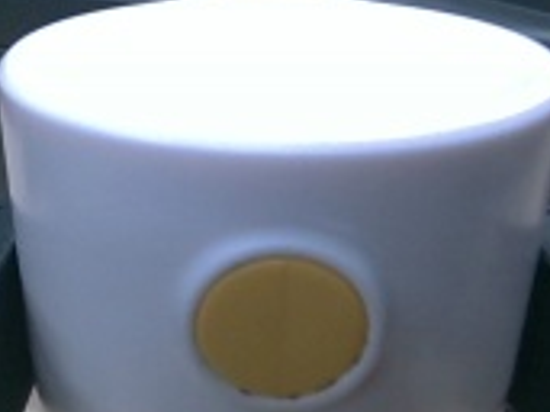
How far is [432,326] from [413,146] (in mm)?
19

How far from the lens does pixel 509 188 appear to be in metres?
0.067

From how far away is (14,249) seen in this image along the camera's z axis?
0.082 meters

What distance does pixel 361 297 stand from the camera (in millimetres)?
63

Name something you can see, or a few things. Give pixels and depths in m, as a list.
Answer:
- round yellow button (281,326): 0.063 m

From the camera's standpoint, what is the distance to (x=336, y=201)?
0.059 m

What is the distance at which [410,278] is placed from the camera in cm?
6.5

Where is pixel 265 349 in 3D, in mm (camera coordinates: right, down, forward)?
(-1, 13, 64)

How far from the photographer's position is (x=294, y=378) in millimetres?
66

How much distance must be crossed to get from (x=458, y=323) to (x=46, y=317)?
0.042 metres

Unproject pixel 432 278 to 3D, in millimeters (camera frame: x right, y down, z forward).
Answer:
(14, 7, 66)

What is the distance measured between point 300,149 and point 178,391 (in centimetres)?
2.7

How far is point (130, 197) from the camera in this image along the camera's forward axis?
0.061 meters

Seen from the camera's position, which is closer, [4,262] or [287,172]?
[287,172]

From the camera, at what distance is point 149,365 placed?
0.221 ft

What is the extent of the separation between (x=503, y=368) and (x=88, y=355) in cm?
4.5
